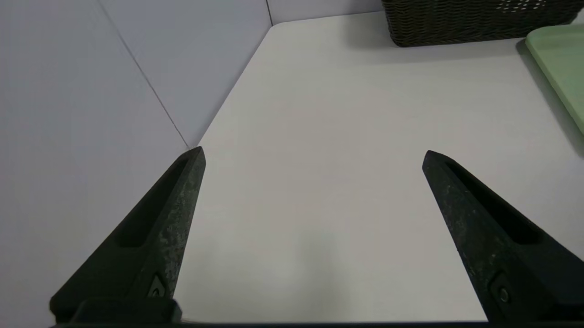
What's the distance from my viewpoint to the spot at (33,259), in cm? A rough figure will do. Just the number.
22
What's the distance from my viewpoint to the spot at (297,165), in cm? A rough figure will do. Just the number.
34
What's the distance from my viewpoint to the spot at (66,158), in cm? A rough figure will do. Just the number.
24
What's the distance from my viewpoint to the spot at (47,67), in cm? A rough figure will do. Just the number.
22
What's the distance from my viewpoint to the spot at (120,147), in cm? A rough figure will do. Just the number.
29
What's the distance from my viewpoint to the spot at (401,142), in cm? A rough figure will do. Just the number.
33
